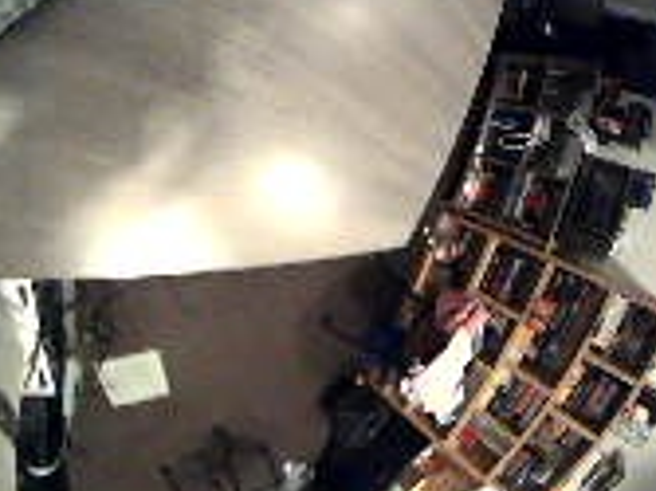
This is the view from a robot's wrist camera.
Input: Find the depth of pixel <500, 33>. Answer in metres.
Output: 1.492
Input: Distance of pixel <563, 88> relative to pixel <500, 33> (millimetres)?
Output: 567
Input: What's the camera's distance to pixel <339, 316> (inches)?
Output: 69.7
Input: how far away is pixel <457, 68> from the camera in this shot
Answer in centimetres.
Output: 39.1
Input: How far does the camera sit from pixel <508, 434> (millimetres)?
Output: 1442
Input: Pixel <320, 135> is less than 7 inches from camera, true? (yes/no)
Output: No.
